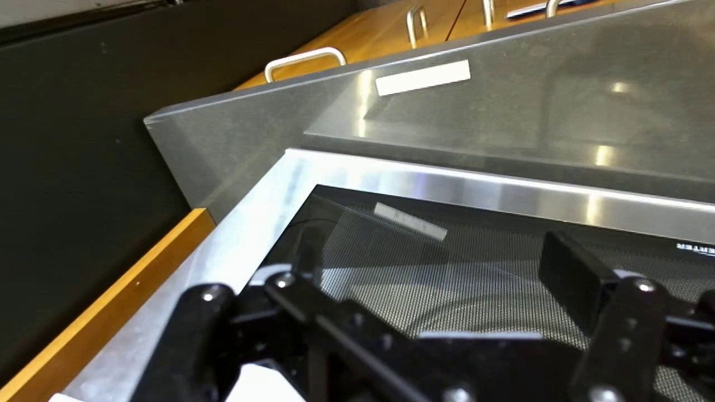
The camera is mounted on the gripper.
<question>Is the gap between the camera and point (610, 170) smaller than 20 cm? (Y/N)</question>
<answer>N</answer>
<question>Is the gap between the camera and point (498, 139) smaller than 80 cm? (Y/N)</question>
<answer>Y</answer>
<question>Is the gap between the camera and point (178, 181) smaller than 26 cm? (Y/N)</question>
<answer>N</answer>
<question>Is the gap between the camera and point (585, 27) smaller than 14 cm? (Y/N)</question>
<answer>N</answer>
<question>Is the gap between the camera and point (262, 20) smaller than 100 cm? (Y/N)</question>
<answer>Y</answer>
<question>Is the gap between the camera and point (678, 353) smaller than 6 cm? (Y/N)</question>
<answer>N</answer>
